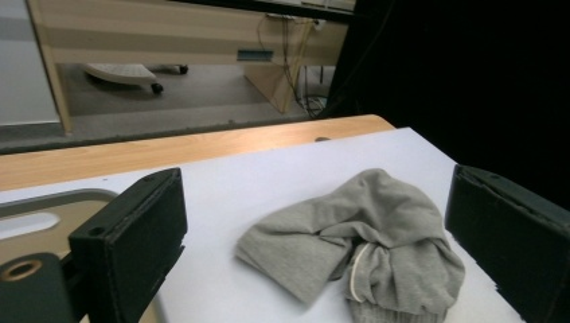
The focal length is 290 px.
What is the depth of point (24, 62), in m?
1.054
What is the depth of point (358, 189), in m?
0.354
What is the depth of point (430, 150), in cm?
66.3
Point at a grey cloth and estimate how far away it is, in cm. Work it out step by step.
Position in the image: (363, 232)
Opposite edges: (288, 207), (457, 295)
Size in the image = √((457 - 288)² + (295 - 207)²) = 191 px
Actual size ≈ 20.5 cm
Distance from the camera = focal length × actual size / size in the image = 290 × 20.5 / 191 = 31.1 cm
